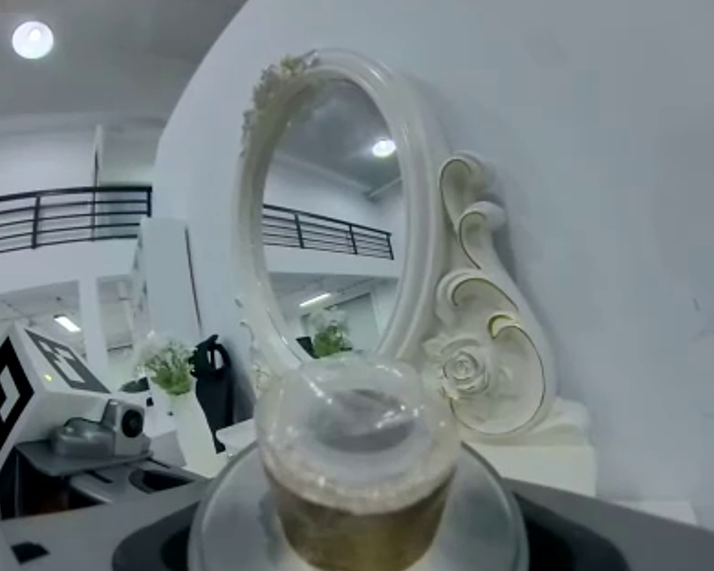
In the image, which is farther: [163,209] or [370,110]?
[163,209]

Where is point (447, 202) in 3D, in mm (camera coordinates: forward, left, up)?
(279, -92, 88)

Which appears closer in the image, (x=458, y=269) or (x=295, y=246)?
(x=458, y=269)

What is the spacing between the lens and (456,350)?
0.276 metres

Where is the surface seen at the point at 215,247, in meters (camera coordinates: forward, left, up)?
(0.938, 0.500, 0.144)

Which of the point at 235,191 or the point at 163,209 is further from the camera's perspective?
the point at 163,209

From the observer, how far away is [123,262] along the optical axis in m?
2.259

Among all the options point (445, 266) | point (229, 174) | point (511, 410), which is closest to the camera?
point (511, 410)

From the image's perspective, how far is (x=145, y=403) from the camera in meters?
1.618

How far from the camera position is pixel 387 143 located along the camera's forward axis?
14.82 inches

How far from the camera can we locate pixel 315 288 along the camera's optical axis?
51.6 centimetres

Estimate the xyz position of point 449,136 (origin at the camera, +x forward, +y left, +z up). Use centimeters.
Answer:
(31.4, -10.8, 18.3)

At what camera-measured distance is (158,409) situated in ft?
4.630

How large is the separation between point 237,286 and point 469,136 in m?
0.510

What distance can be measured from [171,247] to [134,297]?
0.534 m

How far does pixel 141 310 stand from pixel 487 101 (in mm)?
1561

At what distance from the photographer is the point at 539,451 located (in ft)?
0.647

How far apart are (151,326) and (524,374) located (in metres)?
1.320

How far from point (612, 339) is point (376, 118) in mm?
393

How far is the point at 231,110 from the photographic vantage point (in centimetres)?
82.9

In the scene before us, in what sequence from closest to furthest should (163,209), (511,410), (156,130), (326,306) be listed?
(511,410) < (326,306) < (163,209) < (156,130)

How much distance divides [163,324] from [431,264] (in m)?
1.176

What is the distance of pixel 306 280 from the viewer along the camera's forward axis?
0.531 m
